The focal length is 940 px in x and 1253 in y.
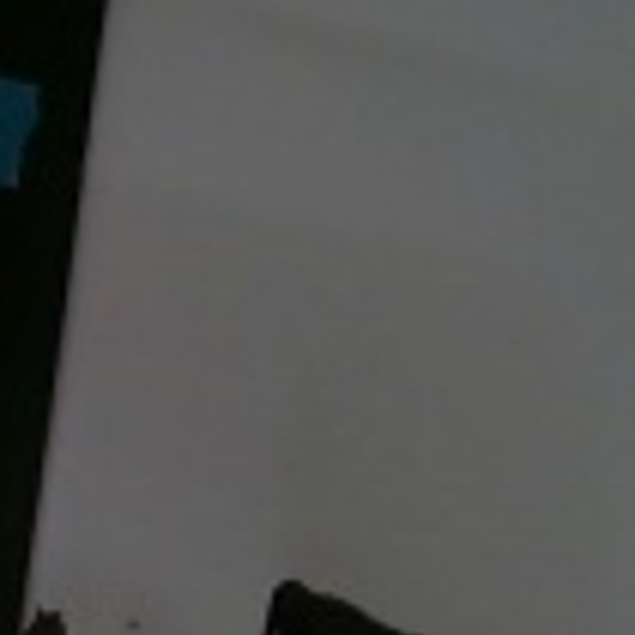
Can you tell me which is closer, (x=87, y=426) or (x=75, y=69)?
(x=87, y=426)

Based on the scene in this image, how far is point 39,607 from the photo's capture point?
18.0 centimetres

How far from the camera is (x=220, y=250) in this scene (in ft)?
0.718

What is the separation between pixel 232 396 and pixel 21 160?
0.065 meters

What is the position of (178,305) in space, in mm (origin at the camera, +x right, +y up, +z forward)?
(-32, 2, 211)

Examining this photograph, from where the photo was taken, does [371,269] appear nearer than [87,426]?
No

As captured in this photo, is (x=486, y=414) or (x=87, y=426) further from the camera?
(x=486, y=414)

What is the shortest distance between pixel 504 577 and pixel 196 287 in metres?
0.083

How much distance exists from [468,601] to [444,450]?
2.6 cm

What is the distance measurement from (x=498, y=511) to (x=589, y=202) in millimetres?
68

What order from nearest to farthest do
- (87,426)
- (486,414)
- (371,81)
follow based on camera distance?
(87,426)
(486,414)
(371,81)

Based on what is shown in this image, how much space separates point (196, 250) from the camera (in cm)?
21.7

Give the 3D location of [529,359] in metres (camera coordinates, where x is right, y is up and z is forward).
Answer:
(0.048, -0.008, 0.229)

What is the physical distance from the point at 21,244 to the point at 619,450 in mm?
141

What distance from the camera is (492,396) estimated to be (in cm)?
22.4

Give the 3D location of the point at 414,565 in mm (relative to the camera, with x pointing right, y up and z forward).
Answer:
(21, -40, 204)

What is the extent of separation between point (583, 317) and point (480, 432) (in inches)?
1.43

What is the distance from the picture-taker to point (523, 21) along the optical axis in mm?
264

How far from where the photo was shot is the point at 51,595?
0.596 ft

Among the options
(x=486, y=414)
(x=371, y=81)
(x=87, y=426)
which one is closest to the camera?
(x=87, y=426)

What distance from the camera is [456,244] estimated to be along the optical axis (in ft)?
0.771

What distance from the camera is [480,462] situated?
0.217 m

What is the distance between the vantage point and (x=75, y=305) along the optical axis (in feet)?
0.673
